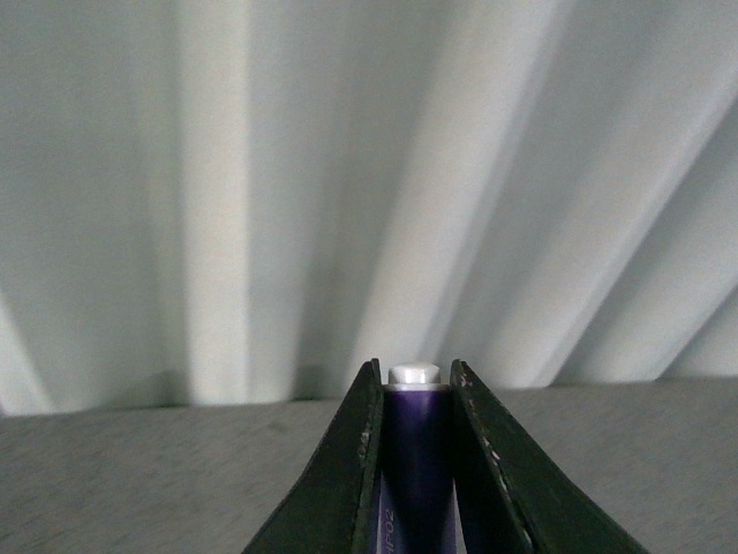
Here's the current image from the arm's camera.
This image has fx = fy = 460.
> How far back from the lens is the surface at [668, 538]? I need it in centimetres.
approximately 38.6 cm
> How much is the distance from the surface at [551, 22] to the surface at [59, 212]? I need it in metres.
approximately 0.318 m
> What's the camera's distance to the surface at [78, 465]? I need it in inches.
approximately 13.1 in
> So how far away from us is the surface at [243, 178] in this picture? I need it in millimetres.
approximately 267 mm
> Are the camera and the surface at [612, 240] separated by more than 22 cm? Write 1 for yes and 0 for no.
1
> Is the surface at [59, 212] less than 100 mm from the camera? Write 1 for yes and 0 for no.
0
